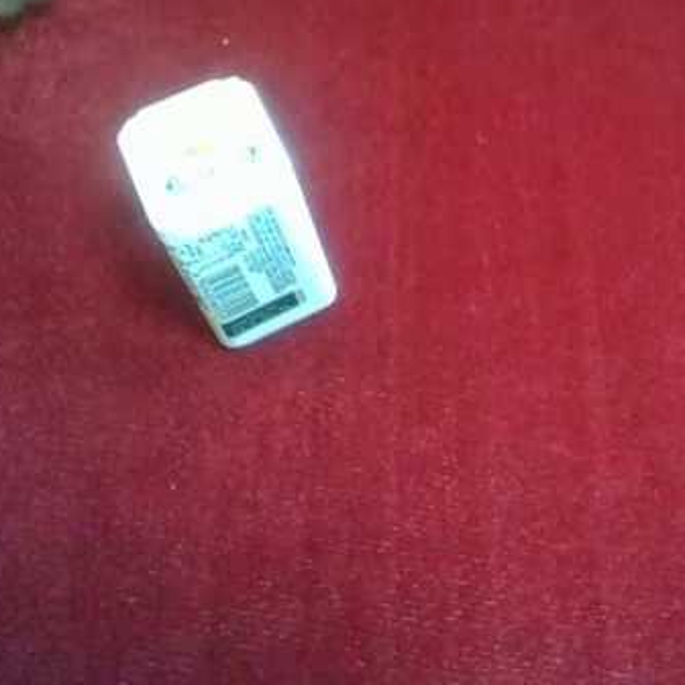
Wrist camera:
i wonder if the carton is wider than 0.019m
Answer:
yes
depth from camera for the carton
(in meters) Use a full sentence.
Answer:
The z-distance from the camera to the carton is 0.343m.
